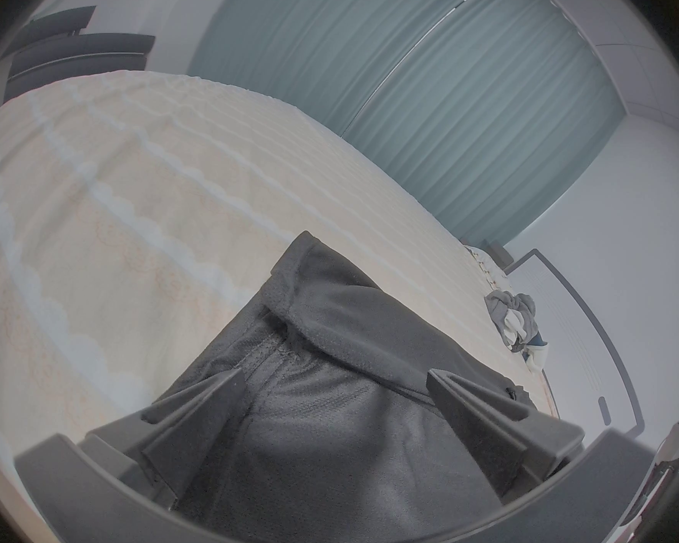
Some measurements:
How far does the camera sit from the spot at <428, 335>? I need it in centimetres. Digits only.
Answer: 18.0
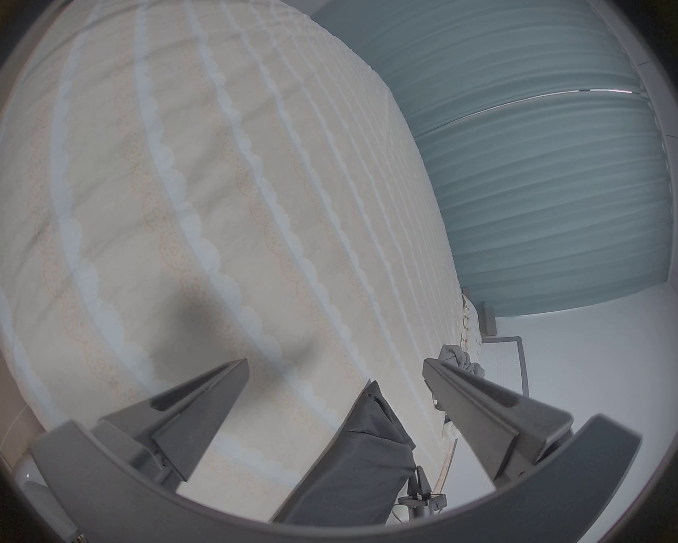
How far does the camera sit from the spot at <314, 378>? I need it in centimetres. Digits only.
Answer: 17.1
